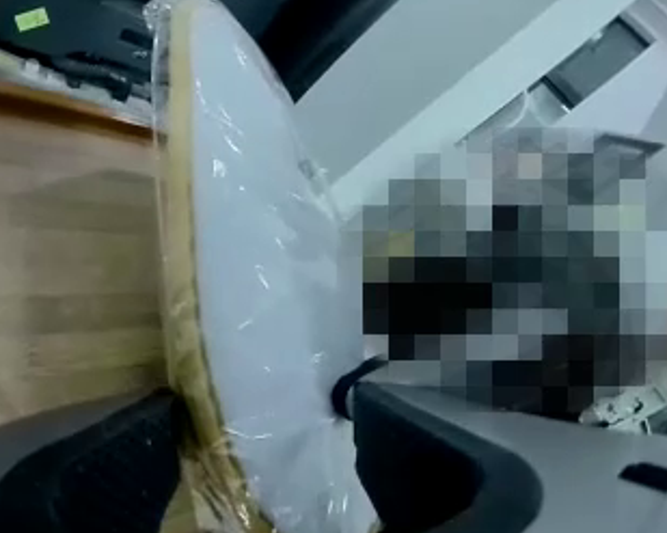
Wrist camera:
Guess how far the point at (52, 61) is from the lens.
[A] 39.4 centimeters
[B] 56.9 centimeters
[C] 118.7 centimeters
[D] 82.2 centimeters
[A] 39.4 centimeters
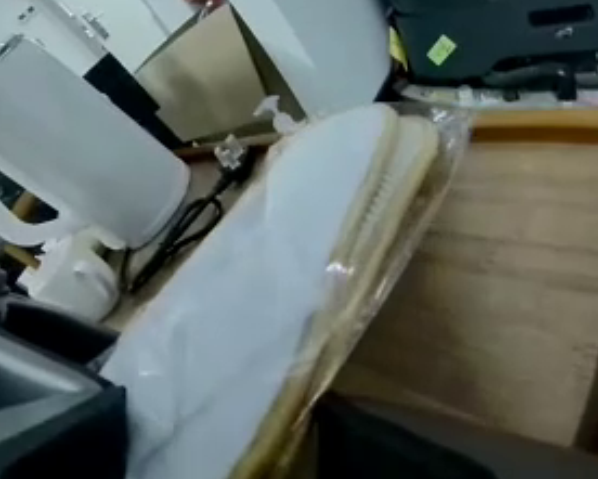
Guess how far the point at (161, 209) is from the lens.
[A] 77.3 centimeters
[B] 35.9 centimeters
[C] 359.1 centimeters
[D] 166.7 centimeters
[B] 35.9 centimeters
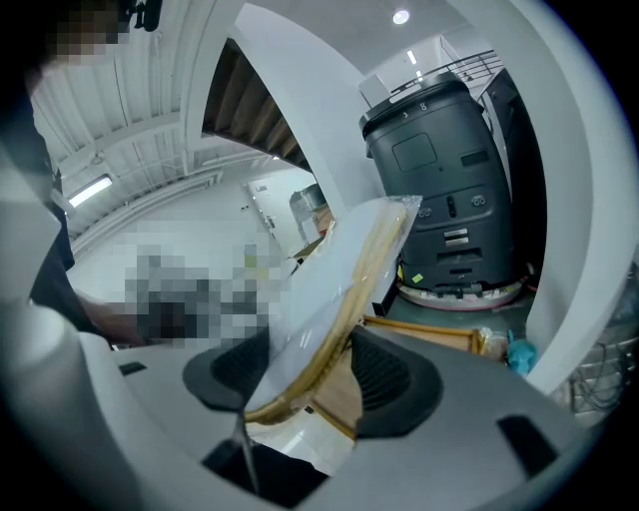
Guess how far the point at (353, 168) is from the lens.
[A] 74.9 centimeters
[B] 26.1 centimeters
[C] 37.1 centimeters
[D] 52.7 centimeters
[A] 74.9 centimeters
